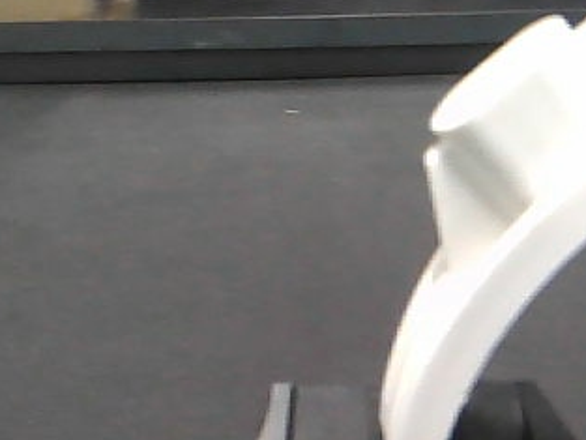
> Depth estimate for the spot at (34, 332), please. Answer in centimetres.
69.0cm
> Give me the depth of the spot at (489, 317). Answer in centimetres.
8.5cm
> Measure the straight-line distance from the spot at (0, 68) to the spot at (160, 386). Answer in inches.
25.2in
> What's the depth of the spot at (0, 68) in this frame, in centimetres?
113.5cm
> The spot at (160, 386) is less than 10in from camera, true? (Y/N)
N
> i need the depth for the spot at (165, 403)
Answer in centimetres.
60.6cm
